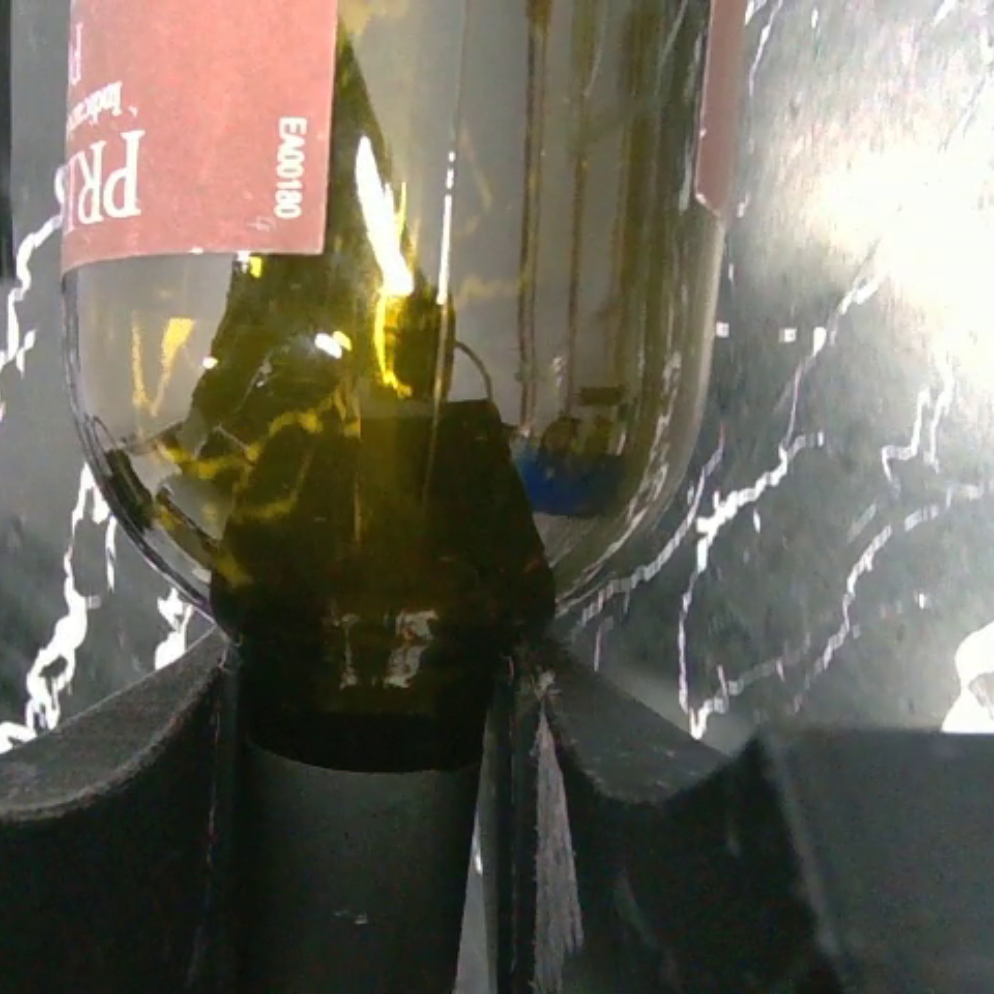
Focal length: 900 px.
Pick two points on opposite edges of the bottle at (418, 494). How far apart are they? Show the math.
True size ~ 6.6 cm
Endpoints: (108, 494), (669, 494)
Apparent size = 669 - 108 = 561 px
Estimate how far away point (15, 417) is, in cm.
24.4
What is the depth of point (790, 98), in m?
0.159
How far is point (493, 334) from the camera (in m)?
0.088
